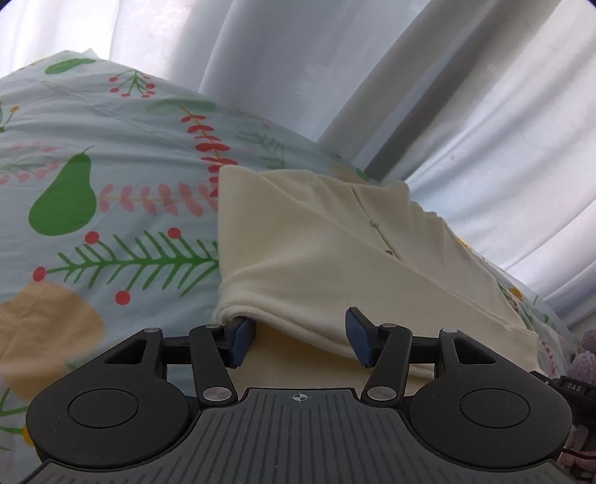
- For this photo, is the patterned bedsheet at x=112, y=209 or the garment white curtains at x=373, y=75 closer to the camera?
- the patterned bedsheet
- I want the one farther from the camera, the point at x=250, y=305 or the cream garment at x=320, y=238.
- the cream garment at x=320, y=238
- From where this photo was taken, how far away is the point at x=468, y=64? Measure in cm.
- 25.3 centimetres
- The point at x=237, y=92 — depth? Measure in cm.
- 32.8 centimetres
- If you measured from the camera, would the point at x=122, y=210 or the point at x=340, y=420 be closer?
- the point at x=340, y=420
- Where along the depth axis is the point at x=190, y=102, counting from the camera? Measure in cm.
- 28.1 centimetres
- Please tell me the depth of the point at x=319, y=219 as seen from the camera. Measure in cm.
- 21.1 centimetres
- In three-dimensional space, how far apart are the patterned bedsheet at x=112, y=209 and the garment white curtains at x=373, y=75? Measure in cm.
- 31.0 centimetres
